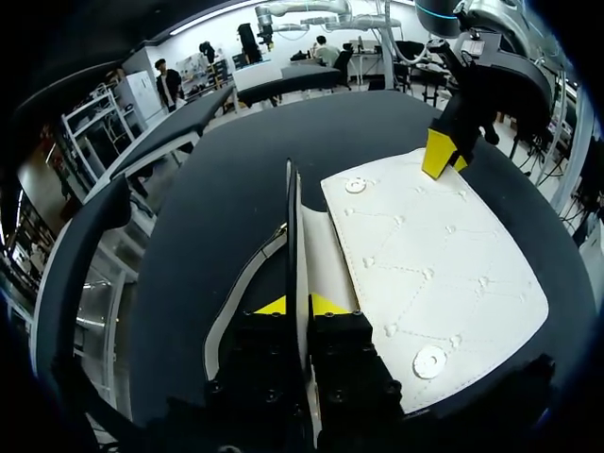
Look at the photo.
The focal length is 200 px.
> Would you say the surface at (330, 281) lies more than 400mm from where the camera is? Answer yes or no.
no
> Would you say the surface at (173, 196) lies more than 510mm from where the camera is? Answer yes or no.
no
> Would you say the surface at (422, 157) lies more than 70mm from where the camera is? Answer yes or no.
yes
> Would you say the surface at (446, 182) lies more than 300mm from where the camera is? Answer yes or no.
no
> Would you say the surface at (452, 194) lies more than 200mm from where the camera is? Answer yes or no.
no
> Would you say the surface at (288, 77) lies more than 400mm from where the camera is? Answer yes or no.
yes
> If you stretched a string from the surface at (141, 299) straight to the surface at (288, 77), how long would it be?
approx. 1391mm
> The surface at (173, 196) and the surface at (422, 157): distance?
approx. 416mm
